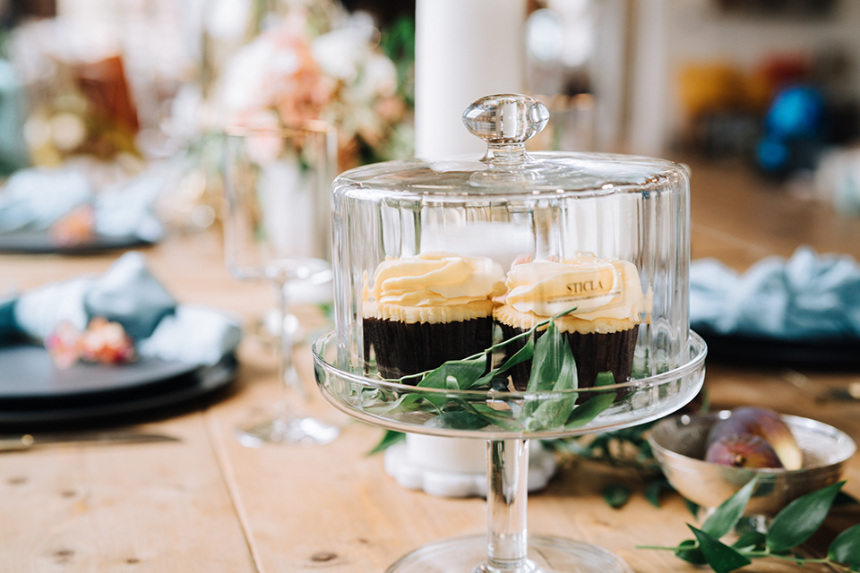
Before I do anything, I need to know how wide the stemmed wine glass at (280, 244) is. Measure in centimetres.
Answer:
7.7
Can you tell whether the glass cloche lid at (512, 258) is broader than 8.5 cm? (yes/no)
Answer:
Yes.
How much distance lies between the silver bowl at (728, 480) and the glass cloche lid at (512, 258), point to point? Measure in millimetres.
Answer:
189
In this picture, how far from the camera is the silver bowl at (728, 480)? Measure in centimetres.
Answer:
77.0
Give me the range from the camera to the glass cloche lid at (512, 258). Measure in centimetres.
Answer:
71.1
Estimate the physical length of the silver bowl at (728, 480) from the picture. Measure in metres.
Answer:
0.110
